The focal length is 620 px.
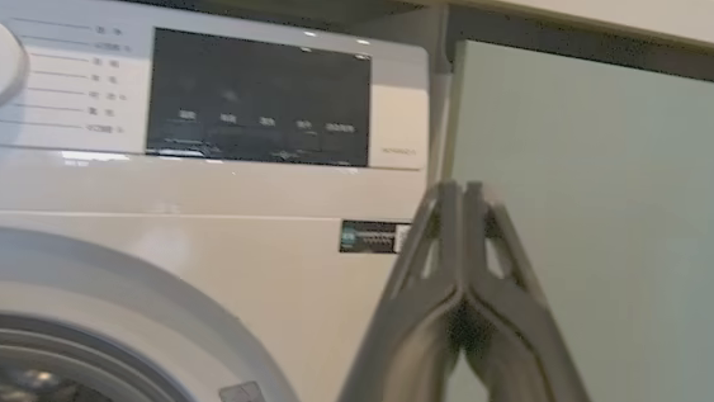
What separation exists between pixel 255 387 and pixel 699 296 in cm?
40.1

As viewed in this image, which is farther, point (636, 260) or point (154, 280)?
point (636, 260)

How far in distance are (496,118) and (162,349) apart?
11.21 inches

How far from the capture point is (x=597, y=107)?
1.676 feet

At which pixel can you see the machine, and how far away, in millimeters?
(34, 178), 406 millimeters

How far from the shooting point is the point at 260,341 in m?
0.452

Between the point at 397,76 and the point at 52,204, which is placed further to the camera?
the point at 397,76

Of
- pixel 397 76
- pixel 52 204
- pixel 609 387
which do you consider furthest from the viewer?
pixel 609 387

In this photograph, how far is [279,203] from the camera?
0.447 metres

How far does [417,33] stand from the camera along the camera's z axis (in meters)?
0.493

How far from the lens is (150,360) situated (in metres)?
0.451

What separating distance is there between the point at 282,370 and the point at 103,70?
231 millimetres

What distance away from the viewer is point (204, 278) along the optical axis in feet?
1.429

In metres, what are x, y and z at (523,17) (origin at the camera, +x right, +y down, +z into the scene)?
(0.143, -0.158, 0.515)

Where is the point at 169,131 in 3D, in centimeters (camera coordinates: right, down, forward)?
(-12.0, -4.6, 42.6)

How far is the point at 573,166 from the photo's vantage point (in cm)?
50.1

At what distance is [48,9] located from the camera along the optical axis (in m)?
0.409

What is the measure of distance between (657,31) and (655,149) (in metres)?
0.110
